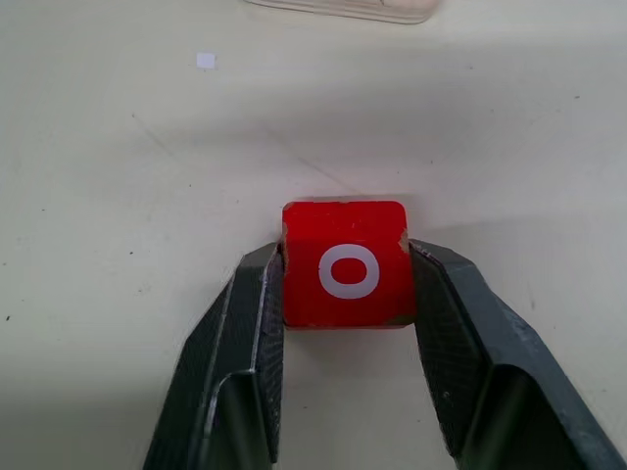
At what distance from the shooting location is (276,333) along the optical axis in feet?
0.259

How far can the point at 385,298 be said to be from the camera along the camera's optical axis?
0.092 meters

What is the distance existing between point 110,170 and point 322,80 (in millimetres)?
68

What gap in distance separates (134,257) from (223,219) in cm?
2.6

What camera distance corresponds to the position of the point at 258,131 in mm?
114

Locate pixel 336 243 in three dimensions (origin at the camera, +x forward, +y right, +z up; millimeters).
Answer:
(93, 7, -2)

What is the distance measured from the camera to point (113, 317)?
100 millimetres

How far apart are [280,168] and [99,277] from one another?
0.189 ft

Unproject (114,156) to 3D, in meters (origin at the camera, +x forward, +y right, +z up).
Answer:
(0.109, -0.055, 0.022)

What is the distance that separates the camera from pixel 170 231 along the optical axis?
4.21 inches

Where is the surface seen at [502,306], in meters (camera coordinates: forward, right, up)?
(0.067, 0.033, -0.013)

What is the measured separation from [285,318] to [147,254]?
4.3cm

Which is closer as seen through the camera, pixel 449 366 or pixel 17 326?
pixel 449 366

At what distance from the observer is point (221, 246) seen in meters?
0.108

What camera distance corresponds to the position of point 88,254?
10.3cm

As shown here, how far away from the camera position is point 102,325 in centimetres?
10.0

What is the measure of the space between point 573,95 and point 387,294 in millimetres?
95

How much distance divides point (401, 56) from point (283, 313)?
0.089 m

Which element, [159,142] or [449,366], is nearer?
[449,366]

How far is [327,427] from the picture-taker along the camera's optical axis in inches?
3.48

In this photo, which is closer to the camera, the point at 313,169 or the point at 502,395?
the point at 502,395
